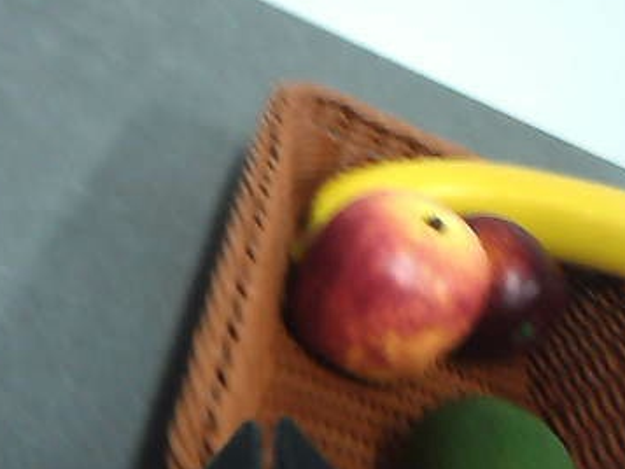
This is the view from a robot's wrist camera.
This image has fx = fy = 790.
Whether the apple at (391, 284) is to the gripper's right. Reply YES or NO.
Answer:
YES.
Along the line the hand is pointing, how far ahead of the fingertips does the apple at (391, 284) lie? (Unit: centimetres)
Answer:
I'd say 15.5 cm.
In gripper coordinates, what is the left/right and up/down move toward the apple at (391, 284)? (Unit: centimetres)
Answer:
Move the gripper 4.3 cm to the right and 3.8 cm down.
